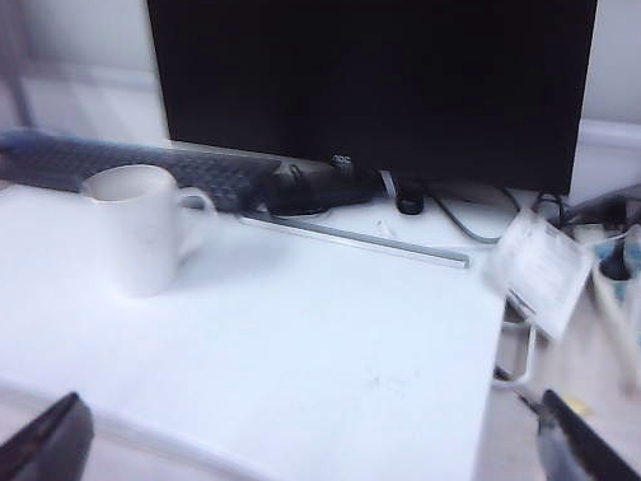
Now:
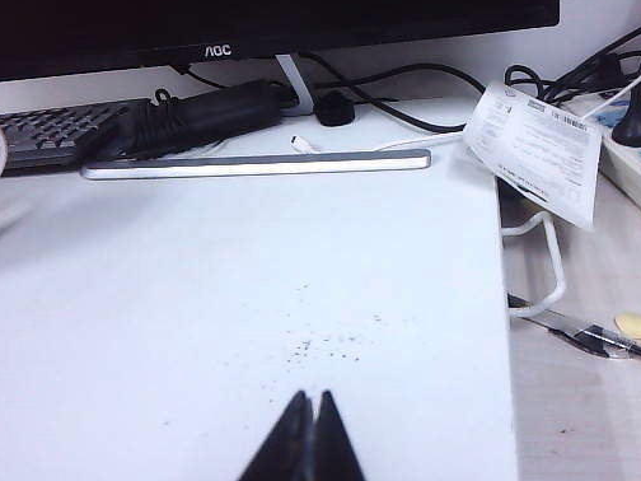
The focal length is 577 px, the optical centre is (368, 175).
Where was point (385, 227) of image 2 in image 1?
[431, 310]
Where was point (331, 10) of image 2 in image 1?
[421, 151]
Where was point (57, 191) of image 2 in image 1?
[223, 230]
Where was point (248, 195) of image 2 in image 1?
[347, 263]
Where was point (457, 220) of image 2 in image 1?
[475, 316]
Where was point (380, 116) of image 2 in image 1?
[441, 213]
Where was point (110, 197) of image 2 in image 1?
[258, 244]
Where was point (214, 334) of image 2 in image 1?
[326, 361]
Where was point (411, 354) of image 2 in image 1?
[432, 399]
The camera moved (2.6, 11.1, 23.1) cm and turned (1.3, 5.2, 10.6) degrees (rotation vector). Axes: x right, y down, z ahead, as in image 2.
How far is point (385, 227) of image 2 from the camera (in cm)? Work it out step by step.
Same point in image 1: (431, 310)
Lens distortion: small
Without the rotation = (431, 310) rotated by (-1.3, -5.2, -10.6) degrees = (404, 314)
Disparity in y = 314 - 227 = 87 px
Pixels from centre = 314 - 175 = 139 px
Depth = (focal length * move down - pixels from centre * move ahead) / disparity = (577 * 11.1 - 139 * 23.1) / 87 = (6404.7 - 3210.9) / 87 = 3193.8 / 87 = 36.7 cm
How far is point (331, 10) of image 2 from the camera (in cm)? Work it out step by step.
Same point in image 1: (421, 151)
Lens distortion: small
Without the rotation = (421, 151) rotated by (-1.3, -5.2, -10.6) degrees = (365, 160)
Disparity in y = 160 - 10 = 150 px
Pixels from centre = 160 - 175 = -15 px
Depth = (focal length * move down - pixels from centre * move ahead) / disparity = (577 * 11.1 - (-15) * 23.1) / 150 = (6404.7 - (-346.5)) / 150 = 6751.2 / 150 = 45.0 cm
